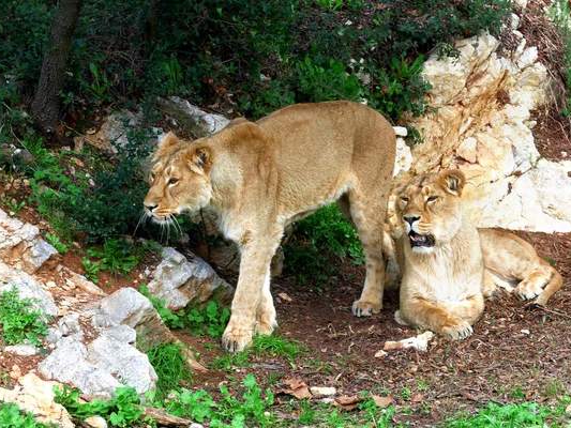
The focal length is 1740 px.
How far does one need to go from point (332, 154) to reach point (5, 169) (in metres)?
2.85

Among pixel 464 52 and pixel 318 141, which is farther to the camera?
pixel 464 52

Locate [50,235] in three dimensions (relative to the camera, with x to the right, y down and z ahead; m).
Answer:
(-1.83, 0.17, 13.56)

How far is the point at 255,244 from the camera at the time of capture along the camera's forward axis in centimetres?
1390

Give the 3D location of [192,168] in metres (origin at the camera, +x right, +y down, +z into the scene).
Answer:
(-0.72, -0.35, 13.48)

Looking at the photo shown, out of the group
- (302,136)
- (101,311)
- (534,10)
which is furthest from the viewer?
(534,10)

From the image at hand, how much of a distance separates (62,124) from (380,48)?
5246 mm

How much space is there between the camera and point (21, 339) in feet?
36.0

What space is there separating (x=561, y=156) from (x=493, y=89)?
1.18 metres

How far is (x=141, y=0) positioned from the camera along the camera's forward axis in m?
18.1

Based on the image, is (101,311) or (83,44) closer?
(101,311)

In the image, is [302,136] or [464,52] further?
[464,52]

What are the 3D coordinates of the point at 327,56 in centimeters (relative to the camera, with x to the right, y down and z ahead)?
(46, -175, 1929)

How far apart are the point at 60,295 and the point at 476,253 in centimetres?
414

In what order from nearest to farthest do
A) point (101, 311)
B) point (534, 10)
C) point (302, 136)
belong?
point (101, 311) < point (302, 136) < point (534, 10)

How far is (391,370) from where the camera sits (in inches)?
506

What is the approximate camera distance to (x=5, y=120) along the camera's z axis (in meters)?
15.4

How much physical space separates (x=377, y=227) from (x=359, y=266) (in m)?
2.54

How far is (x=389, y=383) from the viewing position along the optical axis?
486 inches

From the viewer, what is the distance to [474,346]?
13571 millimetres

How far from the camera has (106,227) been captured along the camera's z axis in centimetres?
1416

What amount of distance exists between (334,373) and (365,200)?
122 inches

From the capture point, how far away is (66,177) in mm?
15268
